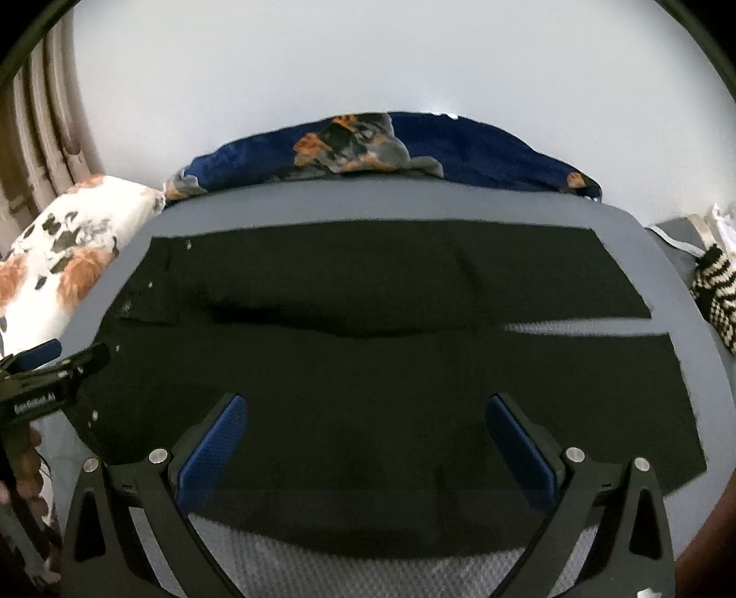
[request] What's the z-distance of the spot at pixel (281, 223) from the camera? Measure in cm. Number only.
[reply] 41.9
[request] Say the depth of the spot at pixel (579, 296). Measure in cm. Number only.
[reply] 26.7
[request] Checking: how far is the spot at pixel (436, 413) from my camera right now? Measure in cm. Number only.
[reply] 20.4
